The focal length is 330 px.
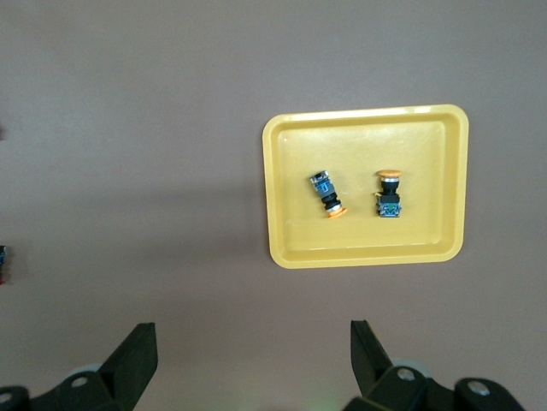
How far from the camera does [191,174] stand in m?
0.584

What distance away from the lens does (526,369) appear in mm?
634

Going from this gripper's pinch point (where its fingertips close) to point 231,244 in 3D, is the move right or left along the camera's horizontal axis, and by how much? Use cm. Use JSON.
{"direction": "left", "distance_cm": 7.0}

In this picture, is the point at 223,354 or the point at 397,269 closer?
the point at 397,269

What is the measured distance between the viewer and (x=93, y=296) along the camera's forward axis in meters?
0.637

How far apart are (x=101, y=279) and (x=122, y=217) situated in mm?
134

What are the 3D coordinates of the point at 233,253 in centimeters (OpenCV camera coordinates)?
(-7.7, 8.6, 61.1)

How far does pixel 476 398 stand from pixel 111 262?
2.122 ft

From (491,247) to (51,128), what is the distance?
811 millimetres

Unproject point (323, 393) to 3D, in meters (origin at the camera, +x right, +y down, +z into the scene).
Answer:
(0.097, 0.375, 0.662)

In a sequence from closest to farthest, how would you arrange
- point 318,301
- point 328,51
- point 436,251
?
point 328,51 < point 436,251 < point 318,301

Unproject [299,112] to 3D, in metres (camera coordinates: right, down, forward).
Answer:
(0.040, -0.159, 0.557)

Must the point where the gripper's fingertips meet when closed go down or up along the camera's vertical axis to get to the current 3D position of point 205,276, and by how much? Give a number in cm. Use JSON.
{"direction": "down", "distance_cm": 7.0}

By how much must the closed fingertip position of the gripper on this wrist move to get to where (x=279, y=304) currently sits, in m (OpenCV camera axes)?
(0.019, 0.125, 0.463)

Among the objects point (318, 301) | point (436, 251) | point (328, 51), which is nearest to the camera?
point (328, 51)

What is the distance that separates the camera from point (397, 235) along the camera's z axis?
1.950 ft

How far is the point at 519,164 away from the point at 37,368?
3.277 ft

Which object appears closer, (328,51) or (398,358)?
(328,51)

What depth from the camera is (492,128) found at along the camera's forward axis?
1.805ft

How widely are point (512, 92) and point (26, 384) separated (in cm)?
107.3

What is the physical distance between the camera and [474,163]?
22.15 inches

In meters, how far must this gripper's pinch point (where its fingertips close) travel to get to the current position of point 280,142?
0.440

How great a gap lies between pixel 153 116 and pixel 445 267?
0.586m

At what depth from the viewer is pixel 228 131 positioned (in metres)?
0.568

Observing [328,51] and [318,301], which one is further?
[318,301]

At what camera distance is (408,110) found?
1.753 ft

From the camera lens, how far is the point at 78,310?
0.644 meters
